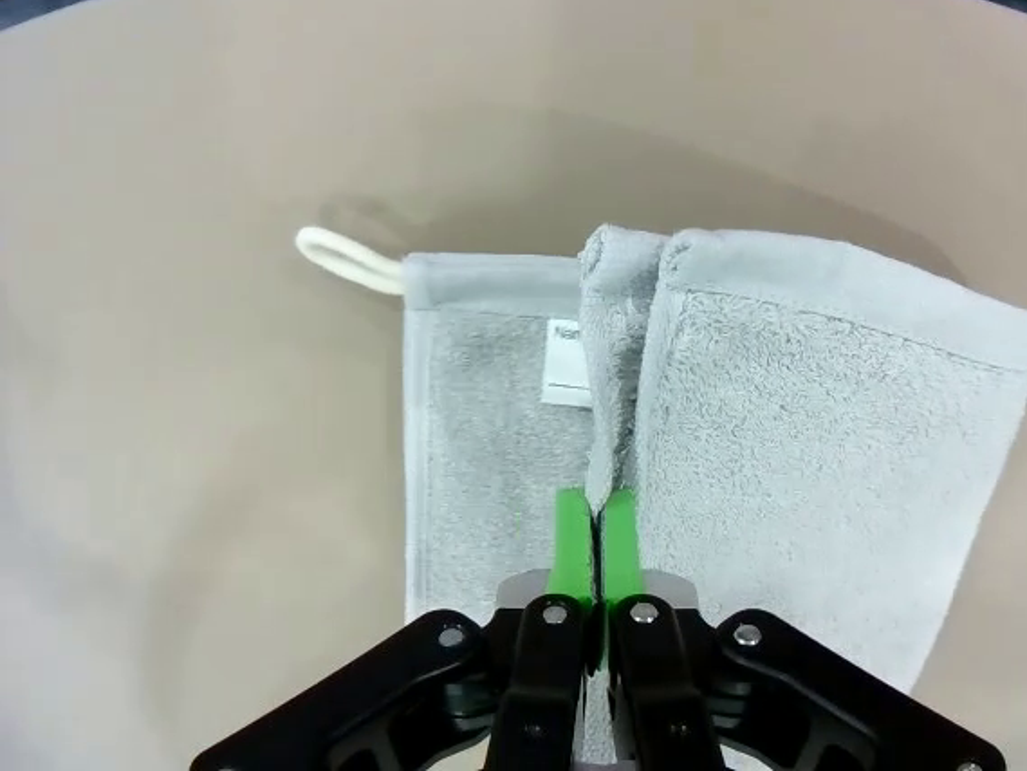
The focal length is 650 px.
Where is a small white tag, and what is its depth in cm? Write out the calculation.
Location: (564, 374)
Endpoints: (566, 320), (566, 405)
Size in the image = 405 − 320 = 85 px
Actual size ≈ 2.5 cm
Distance = focal length × actual size / size in the image = 650 × 2.5 / 85 = 19.1 cm
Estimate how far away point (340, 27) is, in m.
0.180
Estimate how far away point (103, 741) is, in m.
0.267
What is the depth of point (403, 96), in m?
0.186
